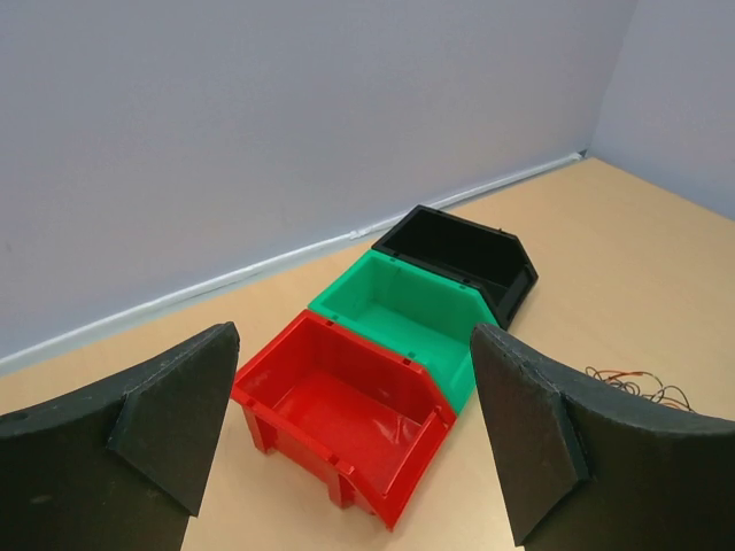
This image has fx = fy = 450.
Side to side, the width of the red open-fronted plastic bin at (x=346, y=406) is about thirteen centimetres.
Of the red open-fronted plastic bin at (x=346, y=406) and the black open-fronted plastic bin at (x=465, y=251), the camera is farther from the black open-fronted plastic bin.
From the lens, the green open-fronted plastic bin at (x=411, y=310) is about fifty-four centimetres away.
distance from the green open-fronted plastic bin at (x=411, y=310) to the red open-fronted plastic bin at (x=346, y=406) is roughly fifteen centimetres
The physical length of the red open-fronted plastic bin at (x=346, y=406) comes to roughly eighteen centimetres.
